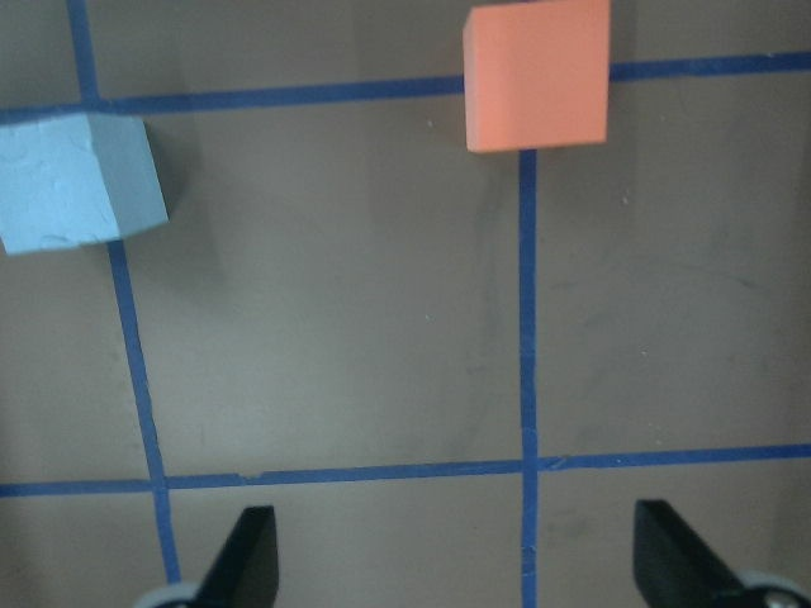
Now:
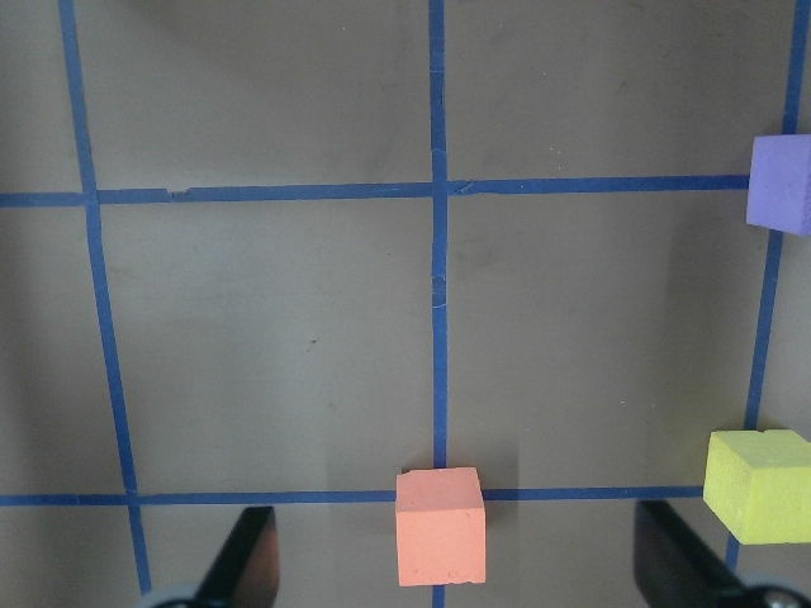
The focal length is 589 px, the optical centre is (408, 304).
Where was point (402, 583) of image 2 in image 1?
out of view
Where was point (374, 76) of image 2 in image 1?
[459, 361]
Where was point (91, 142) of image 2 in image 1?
[158, 432]
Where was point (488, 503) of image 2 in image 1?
out of view
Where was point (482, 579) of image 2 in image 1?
out of view
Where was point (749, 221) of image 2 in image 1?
out of view
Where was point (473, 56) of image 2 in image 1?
[566, 338]
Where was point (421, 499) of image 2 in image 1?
out of view
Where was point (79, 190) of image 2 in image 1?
[146, 477]
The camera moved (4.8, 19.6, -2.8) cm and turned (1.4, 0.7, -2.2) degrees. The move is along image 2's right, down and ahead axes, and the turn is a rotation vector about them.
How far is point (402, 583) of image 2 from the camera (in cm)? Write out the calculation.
Match in image 1: out of view, so can't triangulate
Depth ≈ 40.9 cm
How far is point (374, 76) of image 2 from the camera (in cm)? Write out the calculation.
Match in image 1: (459, 361)
Lens distortion: small
Corrected for the turn = (459, 361) rotated by (-1.4, -0.7, 2.2) degrees = (449, 377)
Parallax in y = 377 - 76 = 301 px
Pixels from centre = 377 - 304 = 73 px
Depth = (focal length · move down - pixels from centre · move ahead) / parallax = (589 · 19.6 - 73 · (-2.8)) / 301 = (11544.4 - (-204.4)) / 301 = 11748.8 / 301 = 39.0 cm
